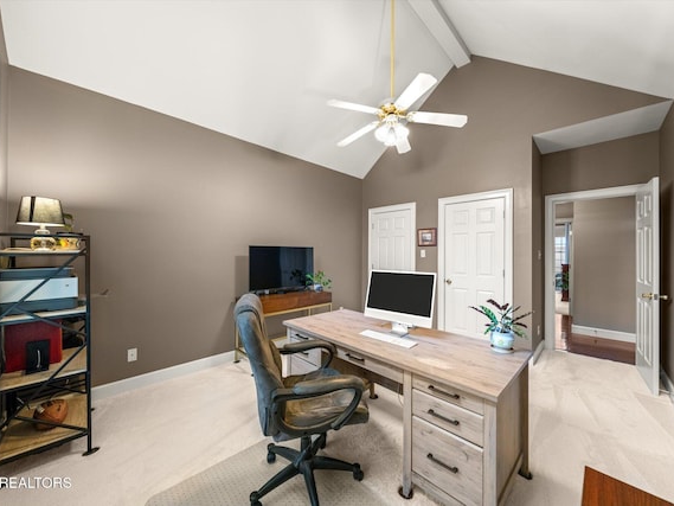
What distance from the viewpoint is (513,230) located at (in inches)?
134

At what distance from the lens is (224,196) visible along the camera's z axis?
3.37 meters

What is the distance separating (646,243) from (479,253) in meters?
1.53

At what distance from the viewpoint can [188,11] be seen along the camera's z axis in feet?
7.65

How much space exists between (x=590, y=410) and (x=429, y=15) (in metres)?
3.98

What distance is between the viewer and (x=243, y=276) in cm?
355

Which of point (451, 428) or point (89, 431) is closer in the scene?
point (451, 428)

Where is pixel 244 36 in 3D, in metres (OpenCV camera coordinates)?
(-0.82, -1.95, 2.63)

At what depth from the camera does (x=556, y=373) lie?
10.1ft

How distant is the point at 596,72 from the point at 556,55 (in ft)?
1.35

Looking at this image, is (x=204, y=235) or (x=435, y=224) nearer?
(x=204, y=235)

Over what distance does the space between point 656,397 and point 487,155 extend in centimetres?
291

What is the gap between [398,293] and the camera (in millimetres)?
1968

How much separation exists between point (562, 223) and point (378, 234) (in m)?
4.41

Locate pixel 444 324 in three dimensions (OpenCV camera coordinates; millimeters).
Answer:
(1512, 990, 4007)

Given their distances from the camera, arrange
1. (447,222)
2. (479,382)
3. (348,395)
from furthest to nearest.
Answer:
(447,222) → (348,395) → (479,382)

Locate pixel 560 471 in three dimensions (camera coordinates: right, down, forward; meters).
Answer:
(1.36, 1.32, 1.73)

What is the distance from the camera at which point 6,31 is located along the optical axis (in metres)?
2.09

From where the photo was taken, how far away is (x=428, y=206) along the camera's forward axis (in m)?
4.21

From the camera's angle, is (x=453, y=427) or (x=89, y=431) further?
(x=89, y=431)

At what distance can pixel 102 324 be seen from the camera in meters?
2.63

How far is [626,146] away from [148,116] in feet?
17.0

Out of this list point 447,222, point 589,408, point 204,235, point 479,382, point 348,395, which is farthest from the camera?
point 447,222
